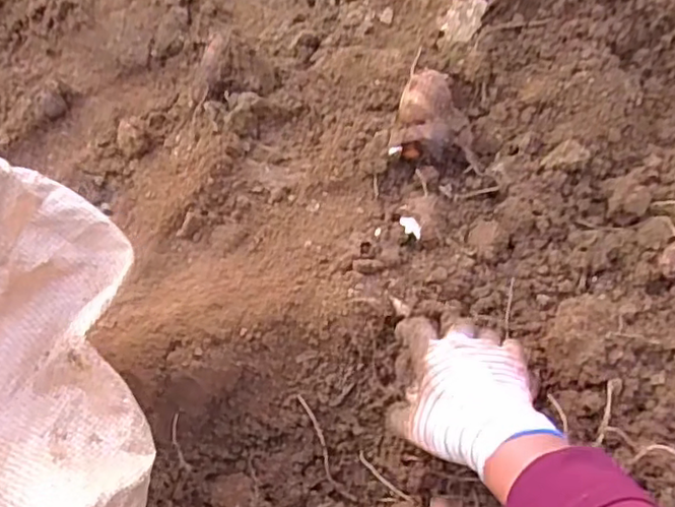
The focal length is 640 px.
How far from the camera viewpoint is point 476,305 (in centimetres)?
59.4

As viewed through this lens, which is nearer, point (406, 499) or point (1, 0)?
point (406, 499)

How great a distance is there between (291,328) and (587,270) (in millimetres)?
286

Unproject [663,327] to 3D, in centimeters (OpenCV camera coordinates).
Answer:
(28.5, 6.5, 56.0)

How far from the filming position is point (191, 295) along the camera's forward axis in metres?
0.618

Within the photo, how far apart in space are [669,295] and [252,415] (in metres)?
0.396

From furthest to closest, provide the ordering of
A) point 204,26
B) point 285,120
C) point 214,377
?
point 204,26, point 285,120, point 214,377

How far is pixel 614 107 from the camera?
0.667 meters

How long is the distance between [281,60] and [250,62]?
72mm

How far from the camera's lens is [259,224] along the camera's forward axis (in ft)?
2.199

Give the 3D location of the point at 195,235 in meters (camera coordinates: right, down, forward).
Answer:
(-0.148, -0.019, 0.668)

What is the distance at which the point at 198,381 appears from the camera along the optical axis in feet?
1.750

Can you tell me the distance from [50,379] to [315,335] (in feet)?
0.724

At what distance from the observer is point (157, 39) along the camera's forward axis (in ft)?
2.811

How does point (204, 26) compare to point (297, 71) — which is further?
point (204, 26)

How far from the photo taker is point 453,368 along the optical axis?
0.466 metres

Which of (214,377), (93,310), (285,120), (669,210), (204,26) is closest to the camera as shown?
(93,310)

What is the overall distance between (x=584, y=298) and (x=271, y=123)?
15.08 inches

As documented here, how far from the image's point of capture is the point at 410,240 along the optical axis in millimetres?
617

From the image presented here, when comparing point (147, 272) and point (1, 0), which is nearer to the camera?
point (147, 272)

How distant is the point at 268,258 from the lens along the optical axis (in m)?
0.642

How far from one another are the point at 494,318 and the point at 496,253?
0.063m

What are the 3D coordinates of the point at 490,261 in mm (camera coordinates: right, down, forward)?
(146, 8, 608)
